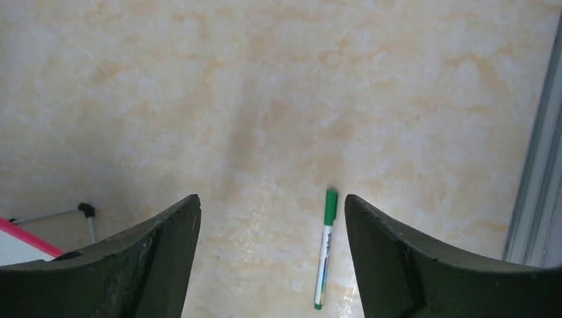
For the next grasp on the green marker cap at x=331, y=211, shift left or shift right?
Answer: right
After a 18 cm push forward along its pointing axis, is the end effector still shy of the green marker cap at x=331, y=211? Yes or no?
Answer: No
